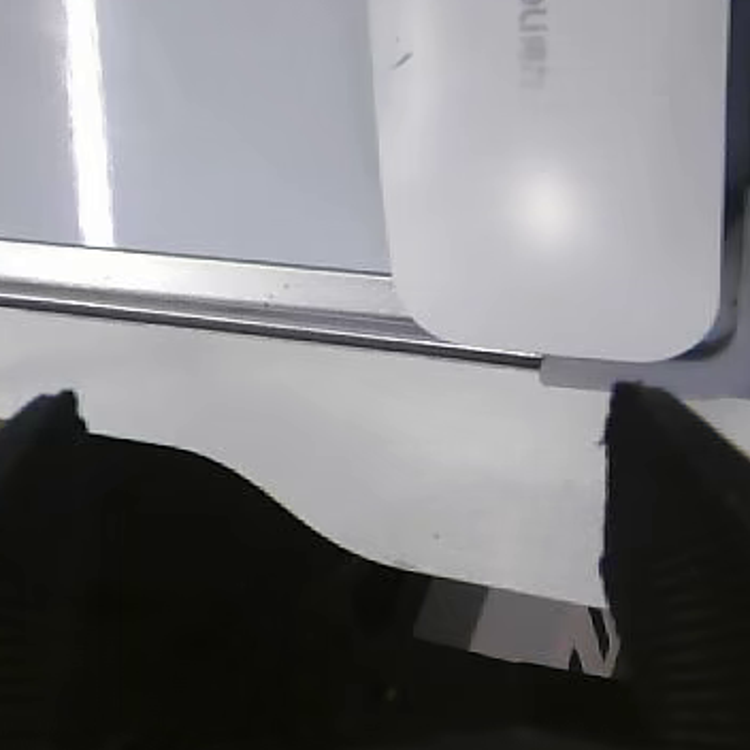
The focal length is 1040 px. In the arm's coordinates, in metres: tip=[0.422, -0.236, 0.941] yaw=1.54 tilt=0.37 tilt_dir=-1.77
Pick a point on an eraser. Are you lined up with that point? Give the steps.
Eraser: at (559, 43)
Where the gripper would land: (490, 219)
Gap right in the picture ≈ 0.011 m
Gap up in the picture ≈ 0.034 m
Picture right, in the arm's axes = (cos(yaw), sin(yaw)) = (cos(1.54), sin(1.54)) = (0.031, 1.000)
Picture up, in the arm's axes = (-sin(yaw), cos(yaw)) = (-1.000, 0.031)
Move = gap right × picture right + gap up × picture up = 0.011 × (0.031, 1.000) + 0.034 × (-1.000, 0.031) = (-0.034, 0.012) m
Goal = tip + move = (0.422, -0.236) + (-0.034, 0.012) = (0.388, -0.224) m
Distance to move = √((-0.034)² + 0.012²) = 0.036 m
Lined up (within 0.02 m)? 0.036 ≥ 0.02, so no
